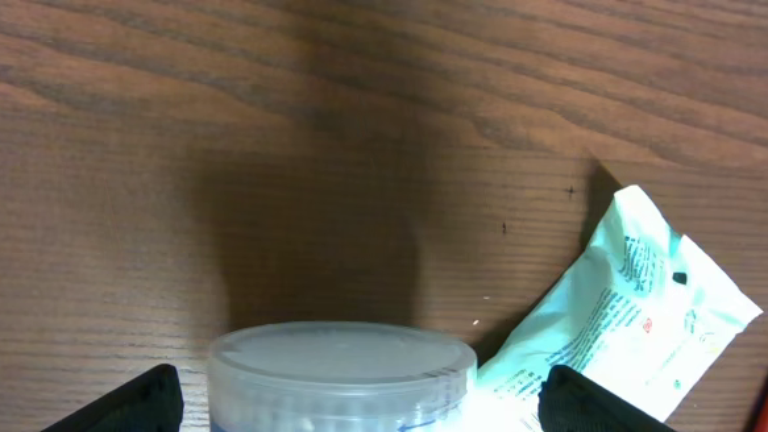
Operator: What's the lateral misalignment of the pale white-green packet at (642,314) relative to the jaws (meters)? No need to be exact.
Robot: Right 0.11 meters
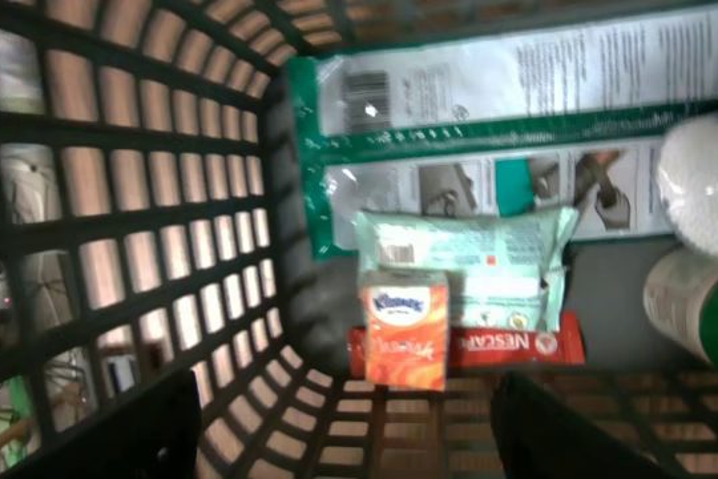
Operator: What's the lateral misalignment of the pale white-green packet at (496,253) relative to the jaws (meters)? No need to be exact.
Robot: Right 0.09 meters
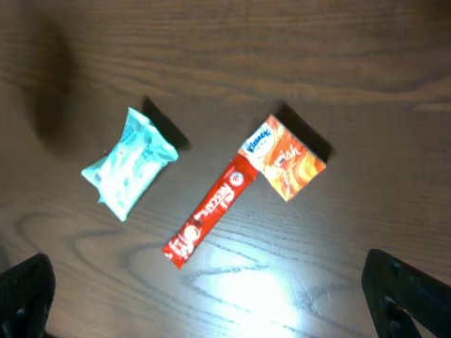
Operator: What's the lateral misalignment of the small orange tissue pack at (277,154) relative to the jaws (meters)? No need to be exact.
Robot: Right 0.07 meters
